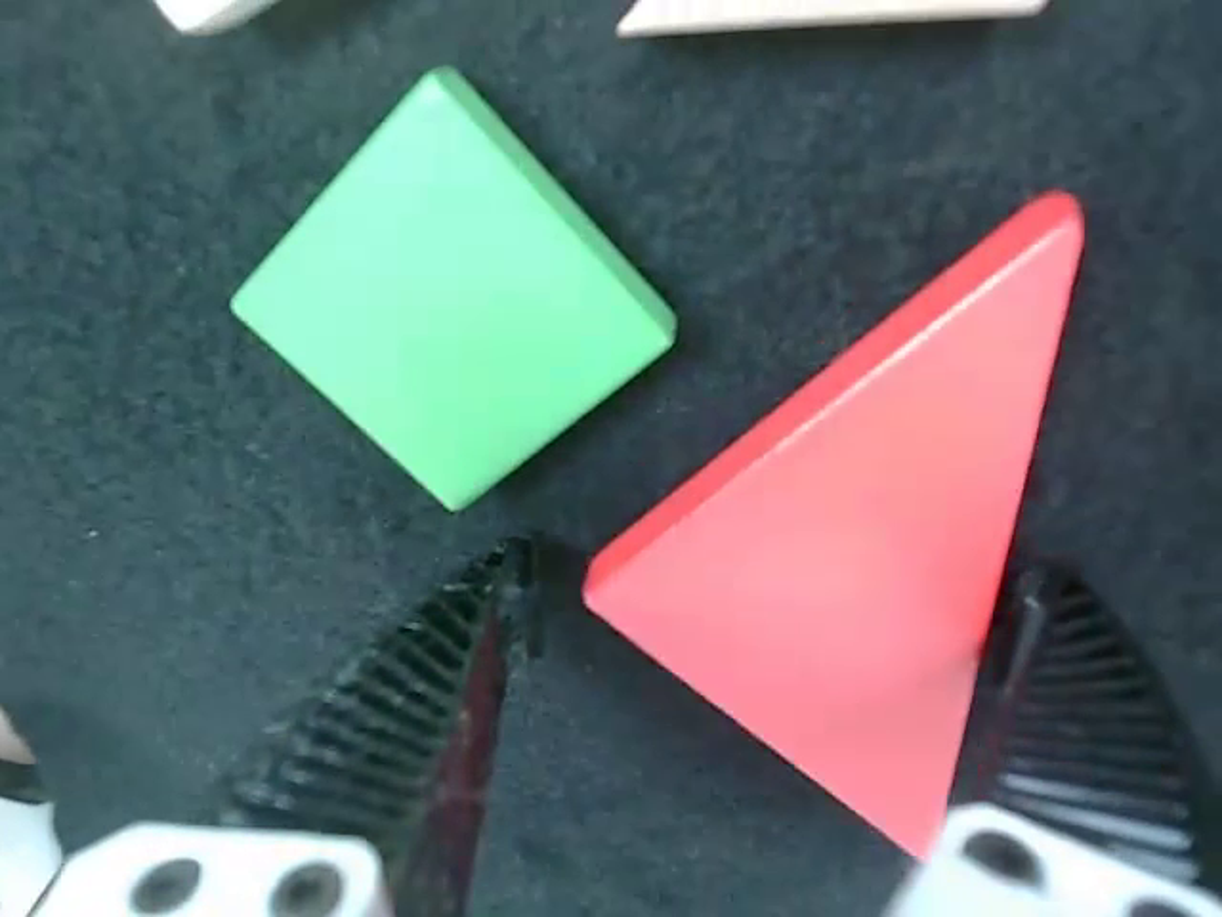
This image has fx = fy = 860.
Query: Distance from the green square at (453, 312) to the red triangle at (860, 554)? Round it.
Result: 6 cm.
Query: I'd like to know the width of the green square. Round it.
Result: 4 cm.
Query: Estimate how far from the lens the red triangle is. Round it.
Result: 11 cm.
